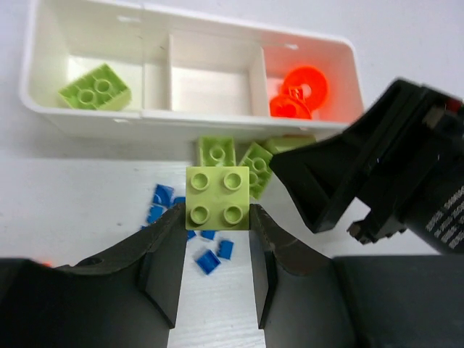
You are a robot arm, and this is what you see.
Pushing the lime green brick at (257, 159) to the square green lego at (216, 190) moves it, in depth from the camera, closer
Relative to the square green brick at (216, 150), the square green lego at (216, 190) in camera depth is closer.
